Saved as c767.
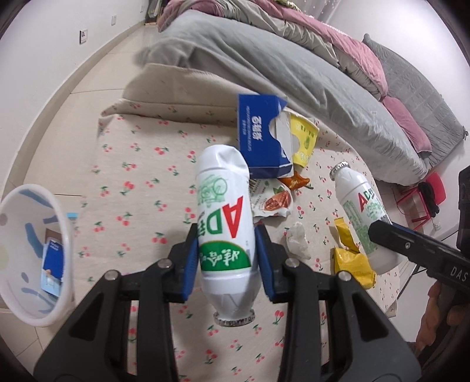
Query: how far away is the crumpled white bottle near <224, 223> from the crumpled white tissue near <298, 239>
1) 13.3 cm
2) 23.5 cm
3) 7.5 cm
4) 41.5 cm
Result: 1
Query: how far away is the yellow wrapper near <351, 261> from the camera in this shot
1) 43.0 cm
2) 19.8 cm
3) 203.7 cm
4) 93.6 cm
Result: 2
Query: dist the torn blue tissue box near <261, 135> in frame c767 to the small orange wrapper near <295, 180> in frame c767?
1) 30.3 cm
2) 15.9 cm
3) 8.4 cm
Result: 3
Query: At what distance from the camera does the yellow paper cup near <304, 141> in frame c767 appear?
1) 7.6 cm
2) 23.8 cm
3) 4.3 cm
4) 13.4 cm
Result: 2
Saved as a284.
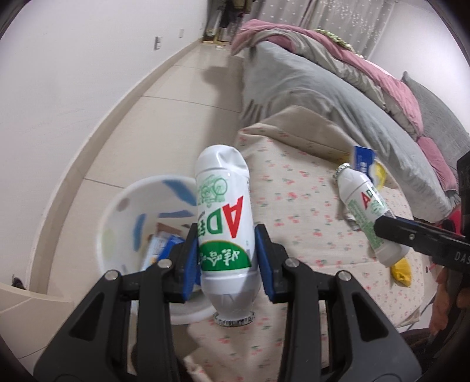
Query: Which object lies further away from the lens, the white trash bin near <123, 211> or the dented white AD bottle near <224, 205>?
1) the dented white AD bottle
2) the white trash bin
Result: 2
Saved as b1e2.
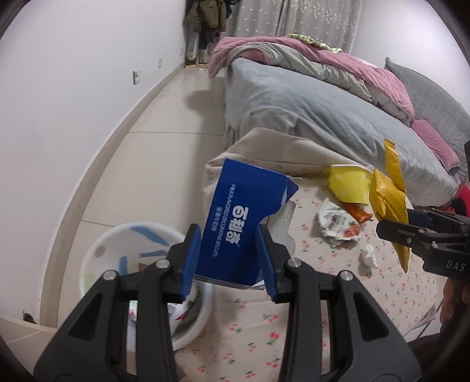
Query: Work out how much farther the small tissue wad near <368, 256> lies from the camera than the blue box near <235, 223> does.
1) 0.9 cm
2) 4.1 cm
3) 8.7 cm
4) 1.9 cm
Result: 3
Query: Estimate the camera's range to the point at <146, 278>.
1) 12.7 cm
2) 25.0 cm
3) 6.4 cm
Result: 3
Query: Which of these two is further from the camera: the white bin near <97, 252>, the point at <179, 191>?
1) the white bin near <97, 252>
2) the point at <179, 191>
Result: 2
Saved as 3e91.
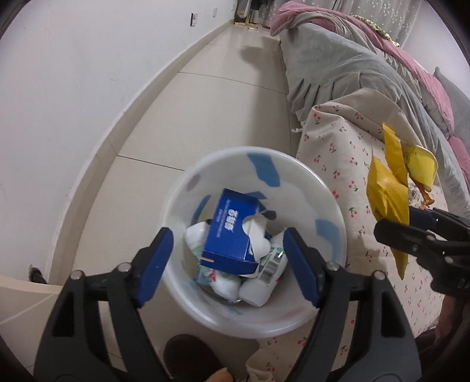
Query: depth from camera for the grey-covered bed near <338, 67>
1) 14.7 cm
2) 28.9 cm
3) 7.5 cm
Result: 2
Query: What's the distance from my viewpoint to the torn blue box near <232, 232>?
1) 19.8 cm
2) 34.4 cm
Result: 1
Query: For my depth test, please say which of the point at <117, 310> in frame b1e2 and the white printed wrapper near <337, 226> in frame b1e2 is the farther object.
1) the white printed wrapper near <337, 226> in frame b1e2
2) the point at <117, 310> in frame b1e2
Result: 1
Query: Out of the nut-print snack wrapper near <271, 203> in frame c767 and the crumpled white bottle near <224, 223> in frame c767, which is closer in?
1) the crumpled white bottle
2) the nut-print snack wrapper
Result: 1
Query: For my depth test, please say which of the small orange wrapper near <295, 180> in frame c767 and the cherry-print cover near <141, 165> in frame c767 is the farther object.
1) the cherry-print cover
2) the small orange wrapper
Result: 2
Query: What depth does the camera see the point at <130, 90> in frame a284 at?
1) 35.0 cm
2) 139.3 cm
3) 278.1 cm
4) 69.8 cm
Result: 4
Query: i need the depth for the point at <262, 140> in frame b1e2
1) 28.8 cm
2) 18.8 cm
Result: 1
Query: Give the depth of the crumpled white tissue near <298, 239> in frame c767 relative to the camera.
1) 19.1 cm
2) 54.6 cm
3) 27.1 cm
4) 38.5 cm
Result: 1
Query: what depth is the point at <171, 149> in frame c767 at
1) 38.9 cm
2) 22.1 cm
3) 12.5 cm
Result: 2
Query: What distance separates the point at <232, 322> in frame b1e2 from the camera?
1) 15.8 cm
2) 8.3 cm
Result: 1
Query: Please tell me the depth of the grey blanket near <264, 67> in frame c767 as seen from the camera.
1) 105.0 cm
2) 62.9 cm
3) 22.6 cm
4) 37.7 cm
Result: 3
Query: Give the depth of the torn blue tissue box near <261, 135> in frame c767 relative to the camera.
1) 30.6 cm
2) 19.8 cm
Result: 2
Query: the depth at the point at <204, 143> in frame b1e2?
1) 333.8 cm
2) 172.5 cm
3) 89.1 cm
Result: 3
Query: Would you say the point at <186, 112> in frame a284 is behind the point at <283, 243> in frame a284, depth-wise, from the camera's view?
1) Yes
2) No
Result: 1
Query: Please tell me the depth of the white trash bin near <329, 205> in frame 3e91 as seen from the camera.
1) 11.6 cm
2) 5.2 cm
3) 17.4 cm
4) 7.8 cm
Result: 3
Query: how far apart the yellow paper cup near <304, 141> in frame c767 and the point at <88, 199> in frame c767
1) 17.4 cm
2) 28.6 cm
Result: 2
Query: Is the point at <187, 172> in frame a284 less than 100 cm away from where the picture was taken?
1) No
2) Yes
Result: 2
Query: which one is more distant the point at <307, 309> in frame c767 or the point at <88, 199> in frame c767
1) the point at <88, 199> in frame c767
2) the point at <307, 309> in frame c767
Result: 1
